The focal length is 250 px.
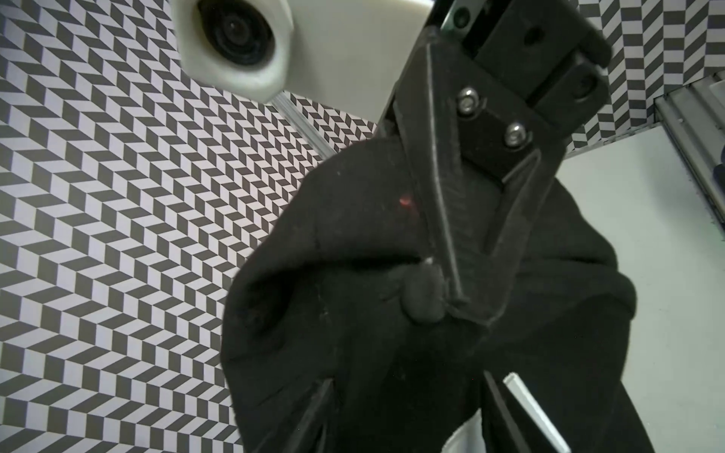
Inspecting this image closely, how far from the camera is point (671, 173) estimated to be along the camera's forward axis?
403 millimetres

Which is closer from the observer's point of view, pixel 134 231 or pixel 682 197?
pixel 682 197

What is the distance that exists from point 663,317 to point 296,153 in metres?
0.762

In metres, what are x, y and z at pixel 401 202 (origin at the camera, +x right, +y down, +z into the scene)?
(0.007, -0.011, 0.077)

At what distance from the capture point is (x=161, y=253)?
447 mm

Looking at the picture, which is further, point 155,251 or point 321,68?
point 155,251

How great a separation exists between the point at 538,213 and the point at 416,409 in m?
0.077

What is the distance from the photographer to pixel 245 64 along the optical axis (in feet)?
0.273

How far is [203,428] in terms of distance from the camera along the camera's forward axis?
460mm

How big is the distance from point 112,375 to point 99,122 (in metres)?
0.373

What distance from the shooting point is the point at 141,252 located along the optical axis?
428 mm

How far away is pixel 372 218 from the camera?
74 mm

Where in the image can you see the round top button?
[423,299]

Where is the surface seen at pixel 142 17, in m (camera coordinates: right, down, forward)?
(-0.438, -0.384, 0.468)

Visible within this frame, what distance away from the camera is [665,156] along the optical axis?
42.6 centimetres

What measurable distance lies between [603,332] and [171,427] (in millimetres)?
611

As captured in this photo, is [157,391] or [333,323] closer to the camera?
[333,323]

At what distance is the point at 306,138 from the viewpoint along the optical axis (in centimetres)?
71.7
